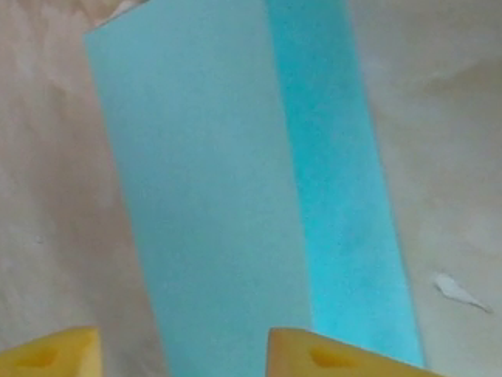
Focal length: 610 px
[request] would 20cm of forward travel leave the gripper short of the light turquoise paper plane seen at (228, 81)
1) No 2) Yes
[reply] 1)
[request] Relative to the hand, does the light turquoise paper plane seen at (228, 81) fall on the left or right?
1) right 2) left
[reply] 1)
